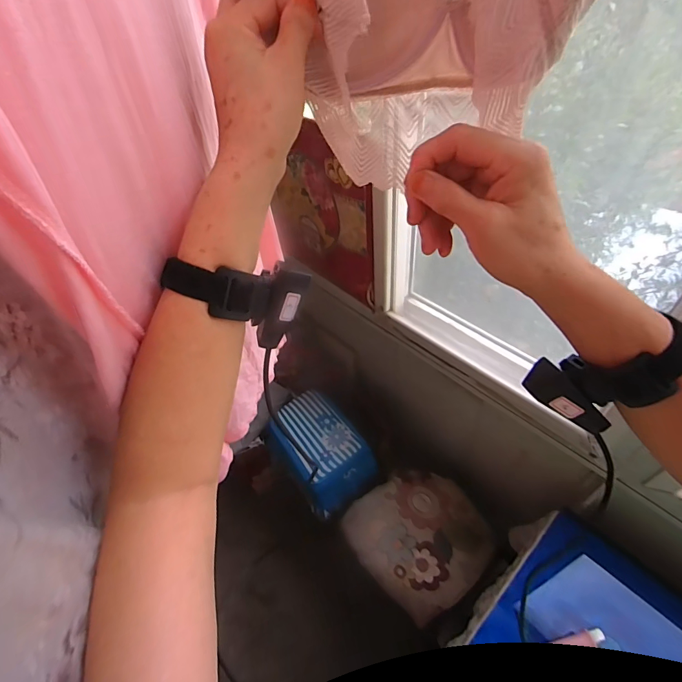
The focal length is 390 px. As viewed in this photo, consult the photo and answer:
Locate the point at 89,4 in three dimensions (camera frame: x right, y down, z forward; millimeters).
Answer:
(-112, -149, 174)

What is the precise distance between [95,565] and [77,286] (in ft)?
0.624

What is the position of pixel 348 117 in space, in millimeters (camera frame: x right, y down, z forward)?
(6, -177, 309)

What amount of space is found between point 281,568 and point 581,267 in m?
1.541

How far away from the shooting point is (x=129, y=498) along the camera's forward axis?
268 millimetres

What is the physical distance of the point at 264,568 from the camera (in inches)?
56.74

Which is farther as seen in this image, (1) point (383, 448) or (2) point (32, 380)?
(1) point (383, 448)

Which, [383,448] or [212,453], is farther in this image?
[383,448]

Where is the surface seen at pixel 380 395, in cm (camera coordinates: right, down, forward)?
(14.1, 19.3, 138.6)

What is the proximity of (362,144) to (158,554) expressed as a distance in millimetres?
338

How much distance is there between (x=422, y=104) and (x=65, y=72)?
0.237m

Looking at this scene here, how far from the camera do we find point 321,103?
301 mm

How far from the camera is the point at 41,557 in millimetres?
215

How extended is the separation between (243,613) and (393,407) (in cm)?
89.0

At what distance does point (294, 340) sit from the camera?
144.9cm

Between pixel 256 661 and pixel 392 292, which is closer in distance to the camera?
pixel 392 292

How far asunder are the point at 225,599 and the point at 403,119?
156.6cm

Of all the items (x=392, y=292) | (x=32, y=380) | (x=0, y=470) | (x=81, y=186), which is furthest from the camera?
(x=392, y=292)

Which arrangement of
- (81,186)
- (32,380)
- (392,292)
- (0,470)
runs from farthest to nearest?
(392,292) > (32,380) > (0,470) > (81,186)

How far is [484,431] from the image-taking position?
1.056 metres

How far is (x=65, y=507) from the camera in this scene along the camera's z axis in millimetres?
273

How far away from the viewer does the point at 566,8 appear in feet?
0.638

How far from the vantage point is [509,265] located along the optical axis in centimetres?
25.8
